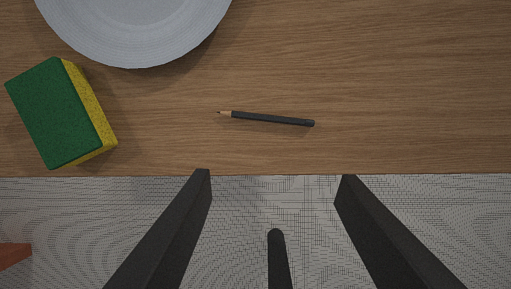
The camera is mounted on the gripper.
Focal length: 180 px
### left/right distance from the fingertips to the sponge
[cm]
21.7 cm to the left.

### If the end effector should aim straight at point <106, 78>, what in-plane move is needed, in cm?
18.9 cm to the left and 3.3 cm up.

### Would you need to slide right to line up with point <319, 46>?
Yes.

